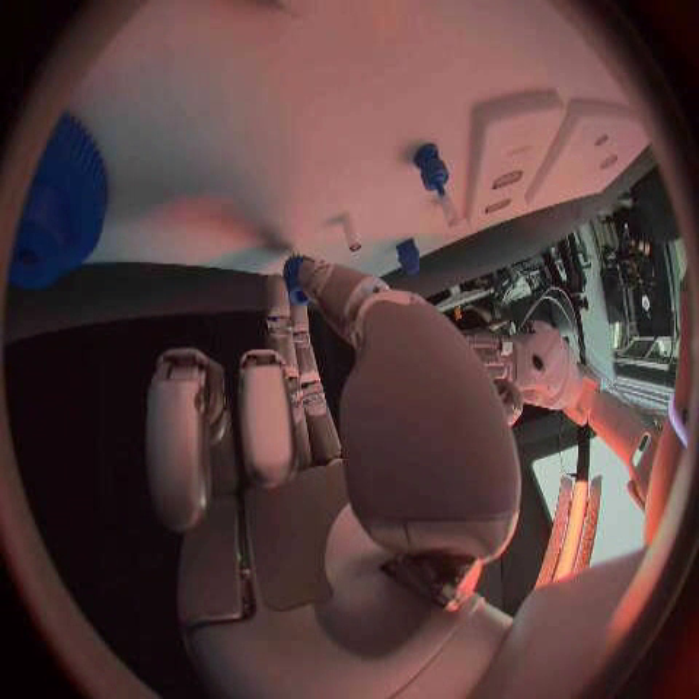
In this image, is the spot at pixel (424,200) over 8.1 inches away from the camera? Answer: No
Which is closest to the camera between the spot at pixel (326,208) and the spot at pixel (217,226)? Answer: The spot at pixel (217,226)
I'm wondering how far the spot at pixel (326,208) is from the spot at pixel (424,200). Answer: 2.7 inches
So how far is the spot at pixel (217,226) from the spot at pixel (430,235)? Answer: 7.1 inches
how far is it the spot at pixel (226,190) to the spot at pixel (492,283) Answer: 62.3 inches
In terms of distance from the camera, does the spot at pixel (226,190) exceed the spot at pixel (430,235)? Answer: No
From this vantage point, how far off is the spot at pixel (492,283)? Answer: 44.9 inches
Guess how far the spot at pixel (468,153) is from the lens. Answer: 3.0 inches
